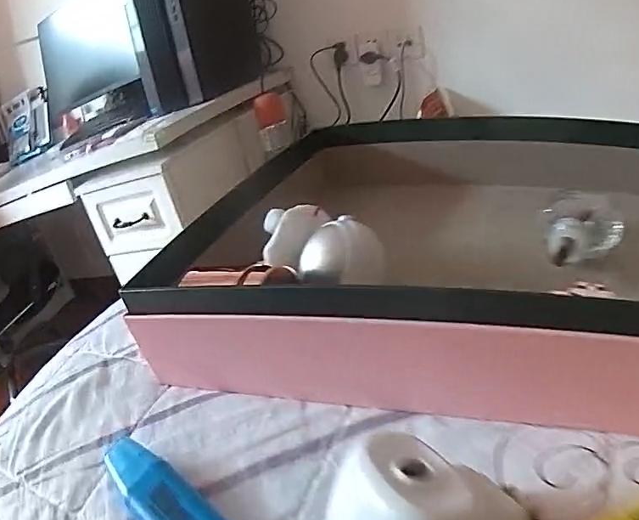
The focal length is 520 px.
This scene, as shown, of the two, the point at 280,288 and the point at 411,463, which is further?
the point at 280,288

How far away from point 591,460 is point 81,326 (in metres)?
2.19

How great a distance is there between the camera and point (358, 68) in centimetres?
133.6

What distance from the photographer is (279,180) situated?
383 mm

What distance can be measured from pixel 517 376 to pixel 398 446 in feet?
0.22

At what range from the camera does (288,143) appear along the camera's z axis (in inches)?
48.57

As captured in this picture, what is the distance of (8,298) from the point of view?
1.63m

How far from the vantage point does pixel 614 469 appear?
15.4 cm

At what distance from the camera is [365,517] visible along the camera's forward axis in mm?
117

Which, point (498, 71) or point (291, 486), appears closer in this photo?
point (291, 486)

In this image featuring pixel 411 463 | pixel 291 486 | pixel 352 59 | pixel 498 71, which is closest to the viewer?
pixel 411 463

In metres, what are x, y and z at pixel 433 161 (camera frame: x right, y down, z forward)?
(0.084, -0.078, 0.398)

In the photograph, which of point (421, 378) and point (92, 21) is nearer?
point (421, 378)

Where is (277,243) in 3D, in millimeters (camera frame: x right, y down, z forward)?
(-22, -9, 275)

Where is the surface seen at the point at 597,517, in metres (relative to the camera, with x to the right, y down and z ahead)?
(0.091, 0.083, 0.140)

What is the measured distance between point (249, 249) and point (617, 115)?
112.2cm

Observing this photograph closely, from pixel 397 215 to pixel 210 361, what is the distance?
7.11 inches

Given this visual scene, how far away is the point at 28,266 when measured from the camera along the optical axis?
1.73 meters

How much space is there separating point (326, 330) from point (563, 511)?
4.41 inches

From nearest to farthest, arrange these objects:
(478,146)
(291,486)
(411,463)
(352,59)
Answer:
1. (411,463)
2. (291,486)
3. (478,146)
4. (352,59)

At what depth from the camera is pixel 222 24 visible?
121.0 centimetres

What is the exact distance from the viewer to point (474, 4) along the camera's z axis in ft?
3.74

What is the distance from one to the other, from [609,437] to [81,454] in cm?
25.1
